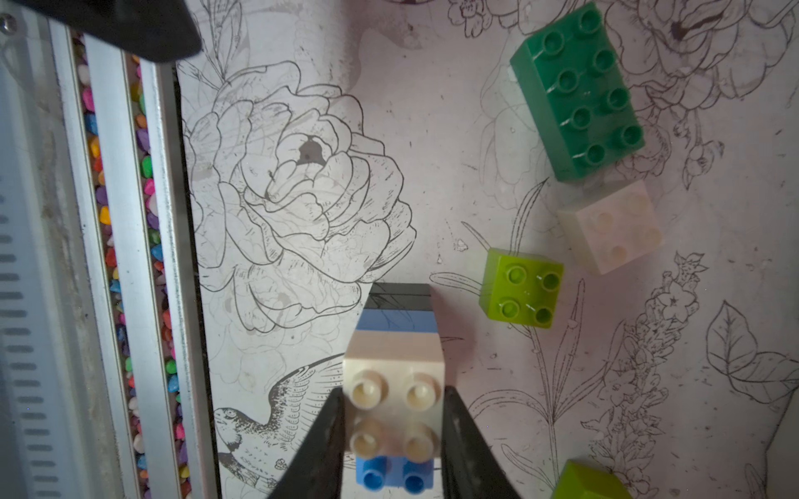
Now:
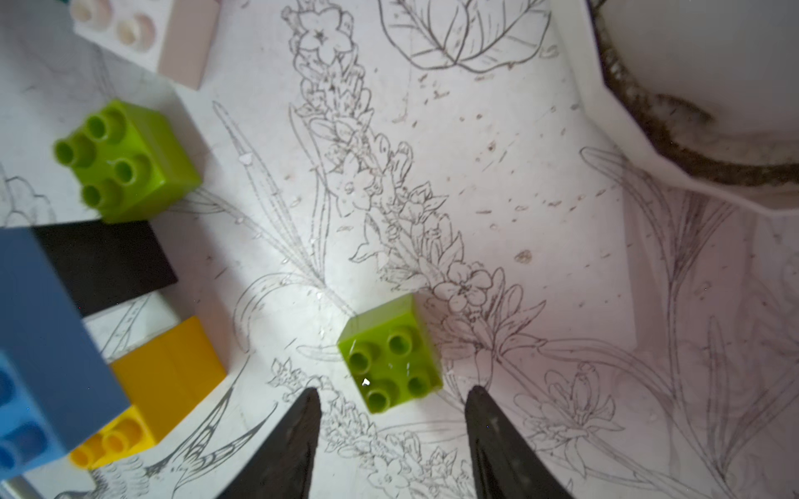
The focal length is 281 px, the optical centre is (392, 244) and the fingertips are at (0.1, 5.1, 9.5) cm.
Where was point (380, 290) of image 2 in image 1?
[583, 451]
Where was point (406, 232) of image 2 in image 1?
[625, 433]
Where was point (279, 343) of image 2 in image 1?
[494, 434]
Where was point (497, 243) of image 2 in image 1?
[667, 475]
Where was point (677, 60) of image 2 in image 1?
out of view
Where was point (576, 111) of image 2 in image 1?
[762, 444]
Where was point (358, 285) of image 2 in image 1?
[572, 439]
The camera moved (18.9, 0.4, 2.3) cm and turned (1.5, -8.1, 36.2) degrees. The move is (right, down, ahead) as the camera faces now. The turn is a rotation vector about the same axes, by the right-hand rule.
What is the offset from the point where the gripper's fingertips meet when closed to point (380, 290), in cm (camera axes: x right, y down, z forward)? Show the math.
Same point in image 1: (583, 451)
Lens distortion: small
With the camera's turn undone = (583, 451) rotated by (-1.5, 8.1, -36.2) degrees = (758, 301)
Disparity in x = 758 - 380 = 378 px
Pixels from centre = 758 - 392 = 366 px
Depth = (focal length · move right - pixels from centre · move ahead) / disparity = (281 · 18.9 - 366 · 2.3) / 378 = (5310.9 - 841.8) / 378 = 4469.1 / 378 = 11.8 cm
Right of the camera = (x - centre x) · depth / focal length = (380 - 392) · 11.8 / 281 = -0.5 cm
Down from the camera = (y - centre y) · depth / focal length = (290 - 244) · 11.8 / 281 = 1.9 cm
From the fingertips = (right, down, depth) - fingertips = (-0.5, 1.9, 11.8) - (0.1, 5.1, 9.5) = (-0.6, -3.2, 2.3) cm
Between the fingers? no
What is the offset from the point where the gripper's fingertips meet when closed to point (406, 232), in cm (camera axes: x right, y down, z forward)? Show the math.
Same point in image 1: (625, 433)
Lens distortion: small
With the camera's turn undone = (625, 433) rotated by (-1.5, 8.1, -36.2) degrees = (791, 256)
Disparity in x = 791 - 406 = 385 px
Pixels from centre = 791 - 392 = 399 px
Depth = (focal length · move right - pixels from centre · move ahead) / disparity = (281 · 18.9 - 399 · 2.3) / 385 = (5310.9 - 917.7) / 385 = 4393.2 / 385 = 11.4 cm
Right of the camera = (x - centre x) · depth / focal length = (406 - 392) · 11.4 / 281 = 0.6 cm
Down from the camera = (y - centre y) · depth / focal length = (232 - 244) · 11.4 / 281 = -0.5 cm
From the fingertips = (right, down, depth) - fingertips = (0.6, -0.5, 11.4) - (0.1, 5.1, 9.5) = (0.5, -5.6, 1.9) cm
Between the fingers? no
